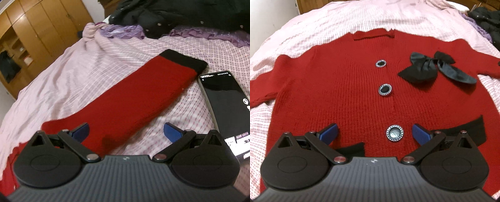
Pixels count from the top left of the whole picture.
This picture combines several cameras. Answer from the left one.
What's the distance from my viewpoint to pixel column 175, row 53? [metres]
approx. 0.221 metres
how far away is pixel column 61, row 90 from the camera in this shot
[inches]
approx. 14.1 inches
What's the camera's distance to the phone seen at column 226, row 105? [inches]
approx. 4.2 inches
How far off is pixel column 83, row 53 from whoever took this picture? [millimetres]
approx. 486 millimetres
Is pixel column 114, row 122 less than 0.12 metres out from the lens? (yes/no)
no
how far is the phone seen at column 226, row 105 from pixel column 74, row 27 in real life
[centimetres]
approx. 270.7 centimetres
